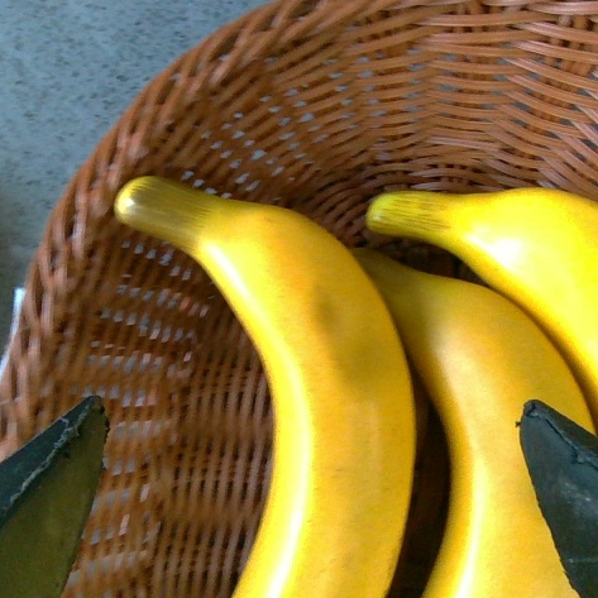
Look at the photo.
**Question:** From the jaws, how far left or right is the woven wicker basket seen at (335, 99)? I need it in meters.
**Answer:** right 0.012 m

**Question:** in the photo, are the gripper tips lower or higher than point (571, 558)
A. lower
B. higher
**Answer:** B.

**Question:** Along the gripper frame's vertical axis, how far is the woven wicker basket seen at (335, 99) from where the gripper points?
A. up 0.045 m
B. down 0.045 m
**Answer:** A.

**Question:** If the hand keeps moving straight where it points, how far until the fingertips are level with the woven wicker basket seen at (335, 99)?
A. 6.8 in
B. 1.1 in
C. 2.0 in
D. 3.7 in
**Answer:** D.

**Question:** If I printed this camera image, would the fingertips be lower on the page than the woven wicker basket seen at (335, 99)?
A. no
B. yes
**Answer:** B.

